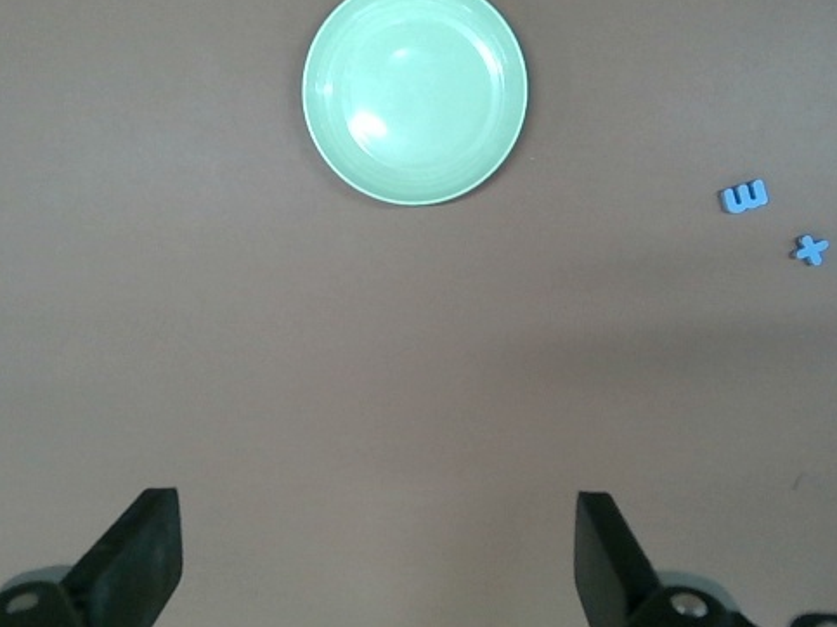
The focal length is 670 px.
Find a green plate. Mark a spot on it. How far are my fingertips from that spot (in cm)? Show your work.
Where the fingertips would meet: pixel (377, 529), depth ≈ 16.4 cm
Green plate: pixel (416, 68), depth ≈ 61.1 cm
Forward = object depth − fingertip depth = 61.1 − 16.4 = 44.7 cm
Right of the fingertips ≈ 0.8 cm
Down from the fingertips ≈ -25.1 cm
Distance = √(forward² + right² + down²) = √(44.7² + 0.8² + (-25.1)²) = 51.3 cm
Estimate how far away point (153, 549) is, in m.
0.136
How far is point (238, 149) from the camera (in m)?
0.631
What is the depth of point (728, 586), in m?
0.665
